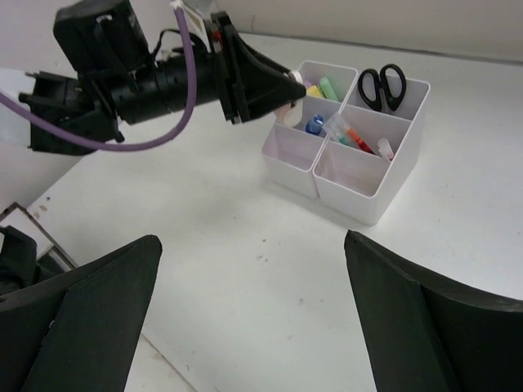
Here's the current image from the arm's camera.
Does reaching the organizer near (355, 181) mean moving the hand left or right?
Right, no doubt.
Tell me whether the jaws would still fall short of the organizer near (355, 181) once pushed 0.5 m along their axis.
no
